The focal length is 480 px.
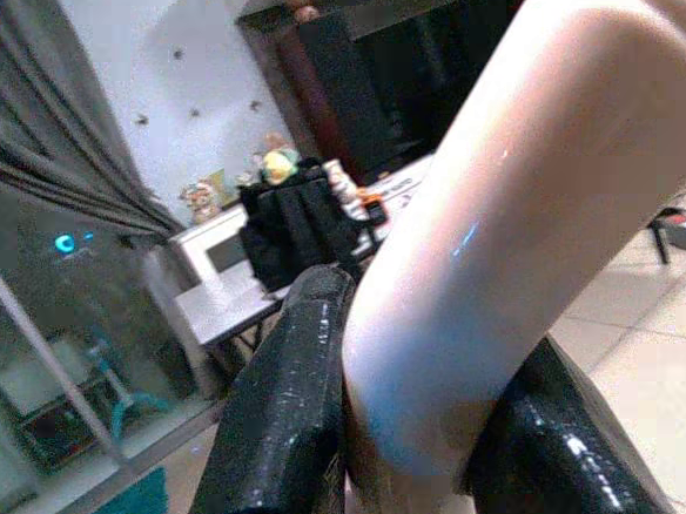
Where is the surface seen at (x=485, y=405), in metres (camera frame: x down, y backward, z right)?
(0.019, -0.061, 0.018)

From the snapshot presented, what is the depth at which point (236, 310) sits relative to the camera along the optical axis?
1106 mm

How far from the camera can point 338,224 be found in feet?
3.353

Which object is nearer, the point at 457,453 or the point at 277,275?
the point at 457,453

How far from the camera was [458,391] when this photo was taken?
59mm

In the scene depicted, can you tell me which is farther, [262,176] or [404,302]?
[262,176]

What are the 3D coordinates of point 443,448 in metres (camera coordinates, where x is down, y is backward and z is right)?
(0.026, -0.064, 0.014)

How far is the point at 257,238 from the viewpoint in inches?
41.73

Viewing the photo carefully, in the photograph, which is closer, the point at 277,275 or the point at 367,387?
the point at 367,387

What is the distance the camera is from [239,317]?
1.055 metres

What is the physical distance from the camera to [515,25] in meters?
0.063

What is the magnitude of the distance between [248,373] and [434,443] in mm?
26

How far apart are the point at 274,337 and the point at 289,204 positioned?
92.3 cm

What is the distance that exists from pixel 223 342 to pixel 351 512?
0.973 meters

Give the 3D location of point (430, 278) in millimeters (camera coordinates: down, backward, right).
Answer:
(3, -57, 11)

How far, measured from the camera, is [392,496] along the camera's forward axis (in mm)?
69

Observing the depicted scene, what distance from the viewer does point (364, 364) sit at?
62mm

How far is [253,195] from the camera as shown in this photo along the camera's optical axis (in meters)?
1.009

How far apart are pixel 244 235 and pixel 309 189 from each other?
199 millimetres
